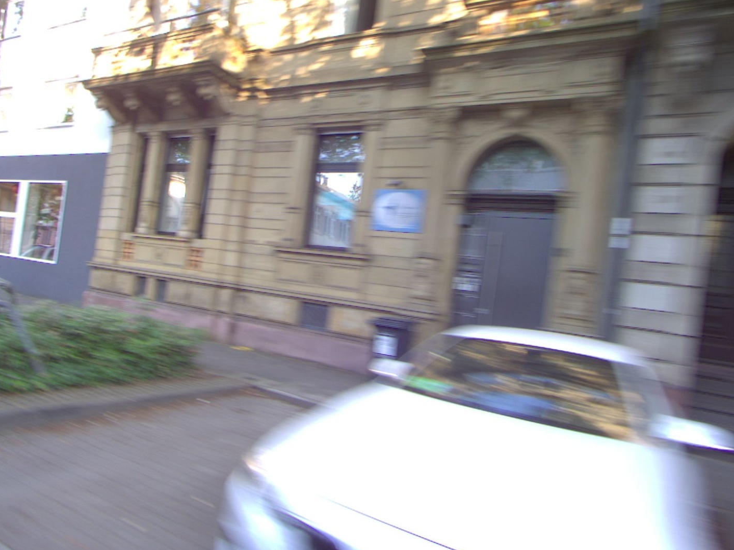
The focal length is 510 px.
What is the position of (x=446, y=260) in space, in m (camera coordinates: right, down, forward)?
(1.25, -0.22, 8.26)

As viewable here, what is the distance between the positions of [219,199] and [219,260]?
3.97 feet

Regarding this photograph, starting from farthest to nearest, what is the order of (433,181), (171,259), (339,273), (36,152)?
(36,152), (171,259), (339,273), (433,181)

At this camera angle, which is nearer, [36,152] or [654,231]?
[654,231]

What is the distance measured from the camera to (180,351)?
6595 millimetres

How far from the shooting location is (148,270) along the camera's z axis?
11.0 meters

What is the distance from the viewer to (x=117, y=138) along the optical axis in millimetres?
12110

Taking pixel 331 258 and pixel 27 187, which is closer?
pixel 331 258

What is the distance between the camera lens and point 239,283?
33.4 ft

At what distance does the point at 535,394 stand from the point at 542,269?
11.8ft

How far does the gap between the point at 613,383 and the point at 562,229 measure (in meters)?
4.24

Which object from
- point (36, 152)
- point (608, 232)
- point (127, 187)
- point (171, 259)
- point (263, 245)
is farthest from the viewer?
point (36, 152)

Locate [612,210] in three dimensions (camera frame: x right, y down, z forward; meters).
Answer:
(3.36, -0.86, 7.34)

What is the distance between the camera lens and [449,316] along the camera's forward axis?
8.36 meters

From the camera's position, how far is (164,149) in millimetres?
11746

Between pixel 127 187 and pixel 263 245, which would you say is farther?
pixel 127 187

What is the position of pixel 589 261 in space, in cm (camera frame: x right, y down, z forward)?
(296, -17, 709)

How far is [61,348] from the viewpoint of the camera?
5391mm

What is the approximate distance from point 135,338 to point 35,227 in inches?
429

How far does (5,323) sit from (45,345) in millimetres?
548

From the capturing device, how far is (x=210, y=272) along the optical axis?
33.9ft

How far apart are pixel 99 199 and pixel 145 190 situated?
1.91m

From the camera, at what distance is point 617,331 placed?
7139 mm
